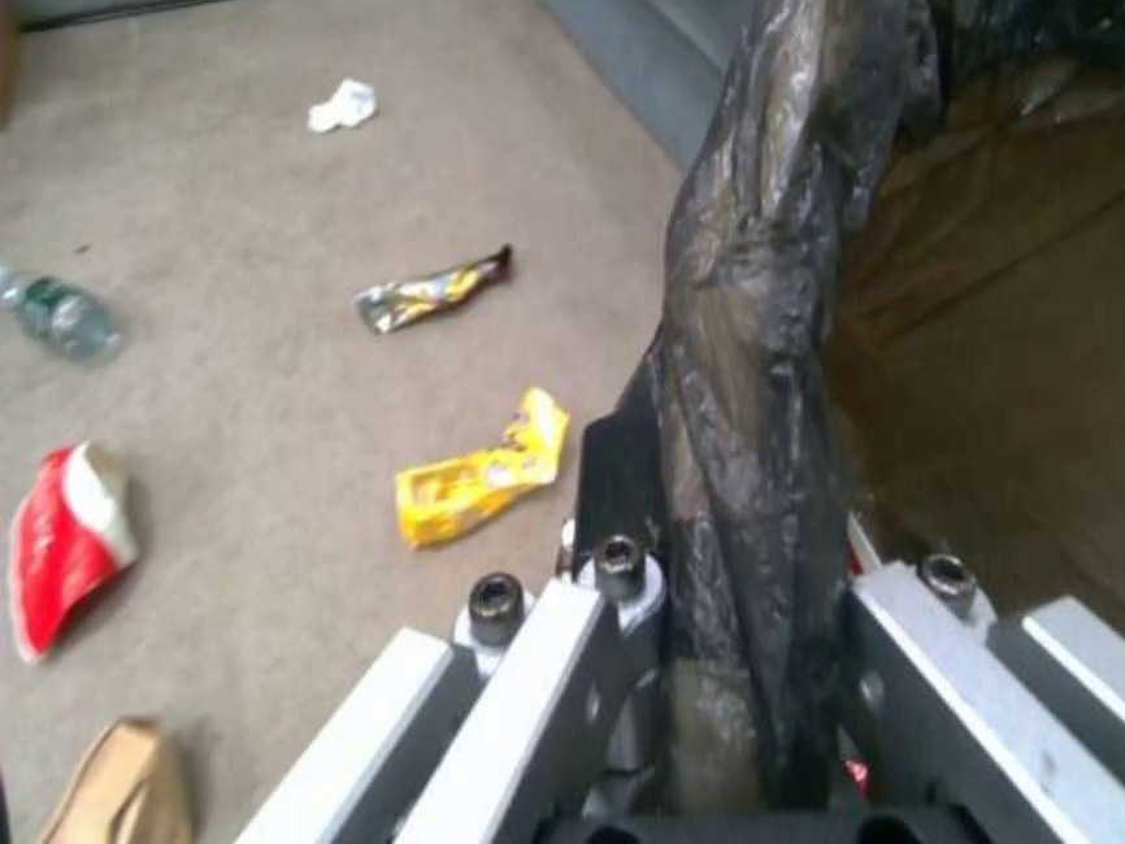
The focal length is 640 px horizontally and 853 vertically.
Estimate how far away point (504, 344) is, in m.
0.757
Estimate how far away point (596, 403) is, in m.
0.718
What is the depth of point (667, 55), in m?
0.956
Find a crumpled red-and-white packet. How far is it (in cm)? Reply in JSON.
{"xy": [65, 547], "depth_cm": 55.3}
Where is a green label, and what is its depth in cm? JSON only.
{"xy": [40, 299], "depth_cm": 72.0}
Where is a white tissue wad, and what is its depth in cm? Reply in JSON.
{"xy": [342, 105], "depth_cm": 105.3}
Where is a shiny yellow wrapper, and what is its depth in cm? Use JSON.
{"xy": [482, 481], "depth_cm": 61.7}
